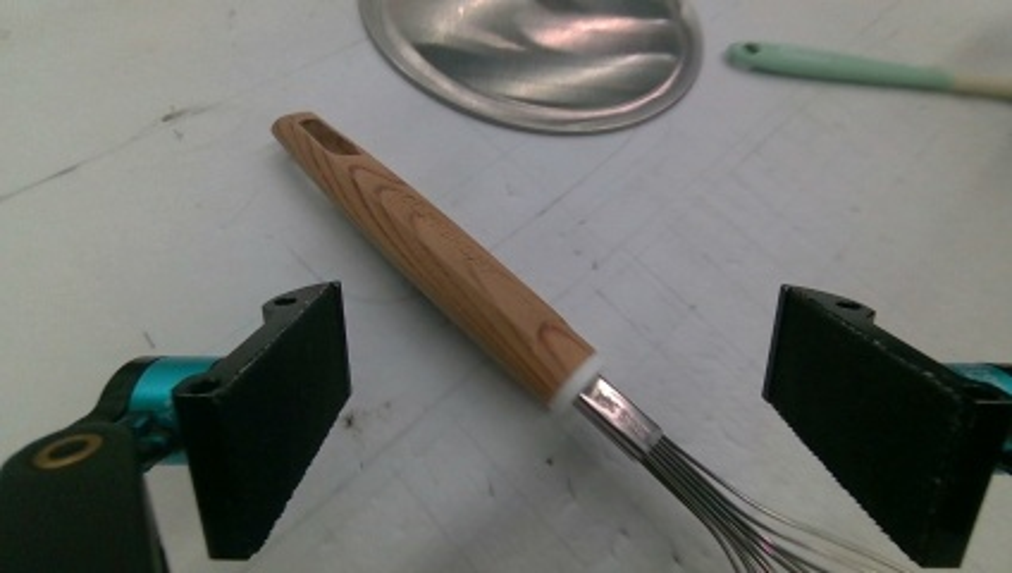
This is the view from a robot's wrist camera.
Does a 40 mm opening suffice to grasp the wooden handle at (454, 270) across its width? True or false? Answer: True.
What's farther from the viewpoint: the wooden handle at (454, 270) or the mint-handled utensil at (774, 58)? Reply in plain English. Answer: The mint-handled utensil is the farther one.
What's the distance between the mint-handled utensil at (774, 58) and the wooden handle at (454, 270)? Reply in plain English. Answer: Estimated: 185 mm.
